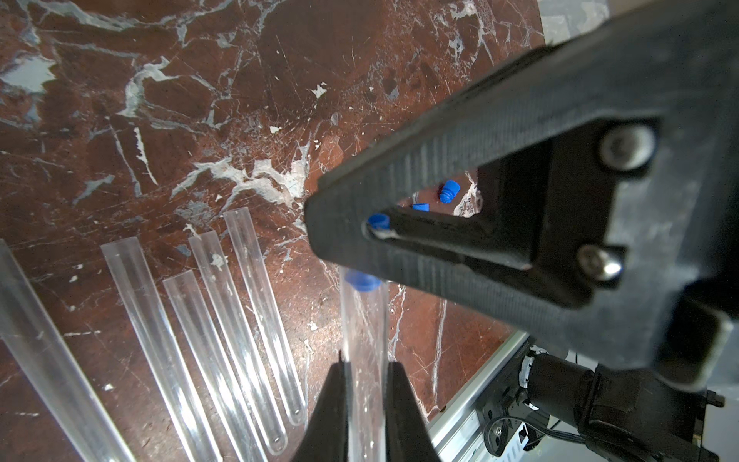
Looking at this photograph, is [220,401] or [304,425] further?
[304,425]

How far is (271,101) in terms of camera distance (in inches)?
7.51

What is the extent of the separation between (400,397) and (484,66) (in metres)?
0.369

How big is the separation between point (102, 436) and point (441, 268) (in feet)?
0.671

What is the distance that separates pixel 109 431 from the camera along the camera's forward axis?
0.142m

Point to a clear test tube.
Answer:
(365,319)

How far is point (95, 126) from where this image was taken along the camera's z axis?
143 mm

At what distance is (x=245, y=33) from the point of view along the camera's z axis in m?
0.183

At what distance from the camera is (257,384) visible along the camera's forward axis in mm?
181

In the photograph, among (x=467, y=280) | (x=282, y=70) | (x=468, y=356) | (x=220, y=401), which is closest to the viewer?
(x=467, y=280)

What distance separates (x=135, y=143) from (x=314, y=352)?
0.174 meters

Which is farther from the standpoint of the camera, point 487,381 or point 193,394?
point 487,381

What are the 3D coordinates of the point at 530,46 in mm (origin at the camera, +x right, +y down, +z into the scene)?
(237, -252, 378)

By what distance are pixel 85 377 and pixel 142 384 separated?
1.00 inches

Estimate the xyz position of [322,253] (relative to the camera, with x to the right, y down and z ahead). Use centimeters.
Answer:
(-1.2, 0.6, 6.6)

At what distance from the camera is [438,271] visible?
61mm

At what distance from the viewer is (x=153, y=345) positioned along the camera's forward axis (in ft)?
0.500

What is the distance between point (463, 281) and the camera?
0.199 feet

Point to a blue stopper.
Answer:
(361, 282)
